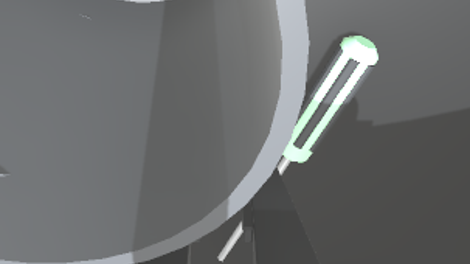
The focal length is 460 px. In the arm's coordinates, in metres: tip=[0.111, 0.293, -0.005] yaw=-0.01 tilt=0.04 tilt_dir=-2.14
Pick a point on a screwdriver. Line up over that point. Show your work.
Screwdriver: at (324, 104)
Spot straight below the gripper: (226, 54)
Gap right in the picture ≈ 0.037 m
Gap up in the picture ≈ -0.013 m
Picture right, in the arm's axes = (cos(yaw), sin(yaw)) = (cos(-0.01), sin(-0.01)) = (1.000, -0.010)
Picture up, in the arm's axes = (-sin(yaw), cos(yaw)) = (0.010, 1.000)
Move = gap right * picture right + gap up * picture up = 0.037 * (1.000, -0.010) + (-0.013) * (0.010, 1.000) = (0.037, -0.013) m
Goal = tip + move = (0.111, 0.293) + (0.037, -0.013) = (0.148, 0.280) m
Distance to move = sqrt(0.037^2 + (-0.013)^2) = 0.039 m
Lined up before moving (within 0.02 m)? 0.039 >= 0.02, so no
